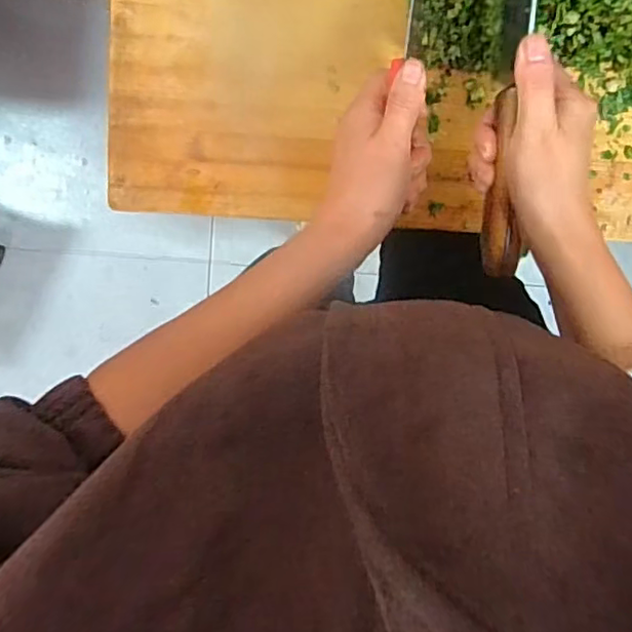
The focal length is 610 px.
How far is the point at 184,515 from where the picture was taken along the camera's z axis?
18.5cm

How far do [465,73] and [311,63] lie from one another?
0.365 ft

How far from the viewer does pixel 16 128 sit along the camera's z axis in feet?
3.704

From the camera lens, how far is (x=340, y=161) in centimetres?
34.9

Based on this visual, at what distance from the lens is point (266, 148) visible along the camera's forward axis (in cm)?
43.3

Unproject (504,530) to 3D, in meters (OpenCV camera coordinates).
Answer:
(0.051, 0.054, 0.180)

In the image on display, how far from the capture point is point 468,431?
19.5 cm

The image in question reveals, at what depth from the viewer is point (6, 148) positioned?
3.741ft

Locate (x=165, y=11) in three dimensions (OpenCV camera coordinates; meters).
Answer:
(-0.104, -0.210, 0.390)

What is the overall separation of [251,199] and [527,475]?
0.305 m

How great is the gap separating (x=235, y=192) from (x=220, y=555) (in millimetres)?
300

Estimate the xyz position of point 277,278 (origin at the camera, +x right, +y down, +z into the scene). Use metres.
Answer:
(-0.020, -0.024, 0.333)

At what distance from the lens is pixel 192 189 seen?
0.440 meters

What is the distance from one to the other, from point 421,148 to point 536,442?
22.0cm

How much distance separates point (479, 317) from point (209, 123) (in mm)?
270

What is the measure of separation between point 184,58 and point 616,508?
1.194ft

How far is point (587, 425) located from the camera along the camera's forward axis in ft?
0.677

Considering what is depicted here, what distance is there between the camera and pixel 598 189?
0.441 metres
